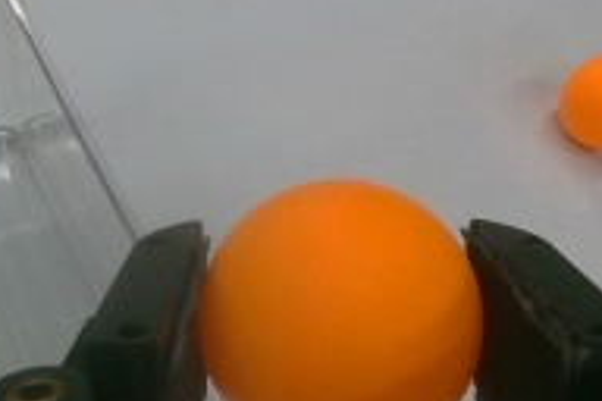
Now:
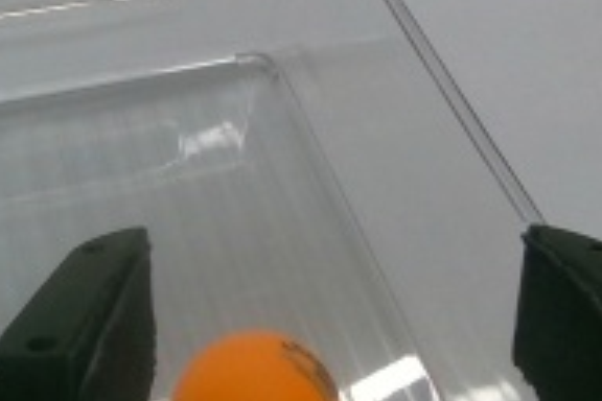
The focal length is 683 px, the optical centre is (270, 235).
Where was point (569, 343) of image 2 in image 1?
on the gripper
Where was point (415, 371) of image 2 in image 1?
out of view
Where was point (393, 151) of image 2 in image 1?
[147, 211]
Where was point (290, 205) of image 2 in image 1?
[40, 282]
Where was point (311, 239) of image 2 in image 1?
[63, 315]
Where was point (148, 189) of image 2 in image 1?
out of view
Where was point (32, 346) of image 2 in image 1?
on the gripper
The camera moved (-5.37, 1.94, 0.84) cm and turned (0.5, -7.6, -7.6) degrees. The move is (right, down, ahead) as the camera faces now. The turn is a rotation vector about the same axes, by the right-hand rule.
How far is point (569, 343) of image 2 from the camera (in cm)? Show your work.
Same point in image 1: it moves with the camera, so can't triangulate
Estimated depth ≈ 8.7 cm
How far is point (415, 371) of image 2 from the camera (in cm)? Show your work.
Same point in image 1: out of view, so can't triangulate
Estimated depth ≈ 20.0 cm
